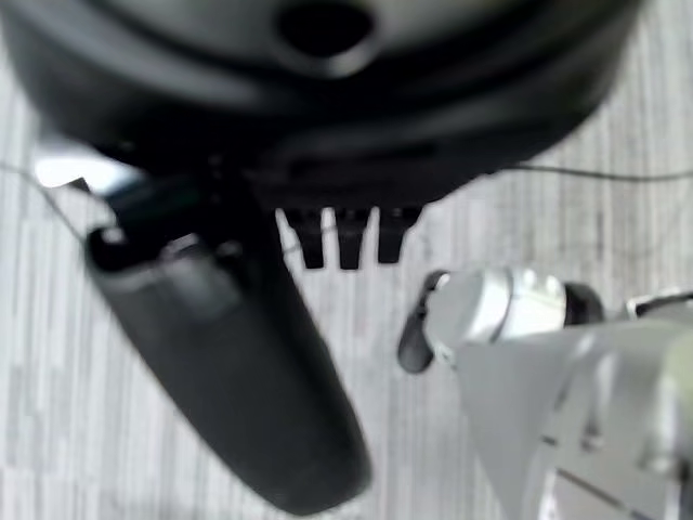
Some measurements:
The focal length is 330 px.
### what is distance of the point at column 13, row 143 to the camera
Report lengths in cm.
roughly 65.2 cm

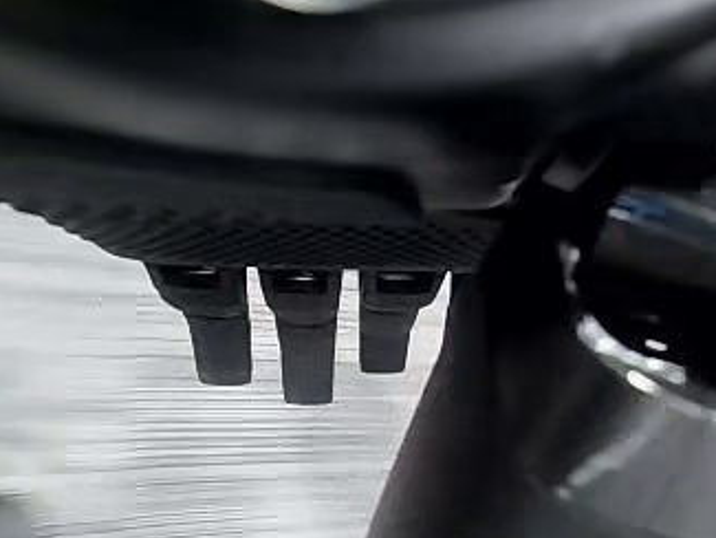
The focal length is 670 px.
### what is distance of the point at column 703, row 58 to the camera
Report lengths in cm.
roughly 4.9 cm

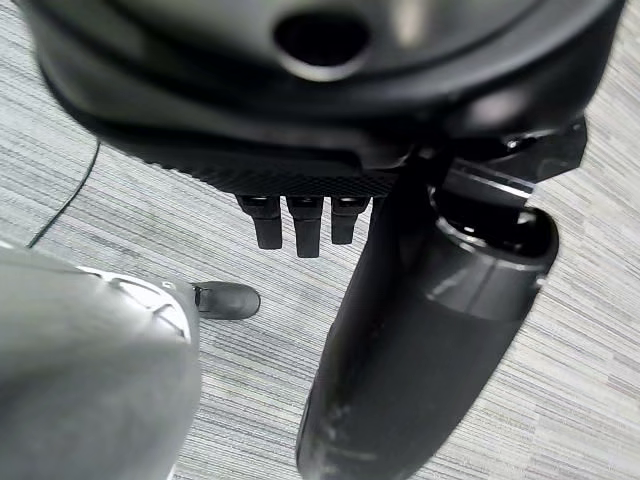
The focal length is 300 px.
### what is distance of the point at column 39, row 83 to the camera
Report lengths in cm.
roughly 50.6 cm

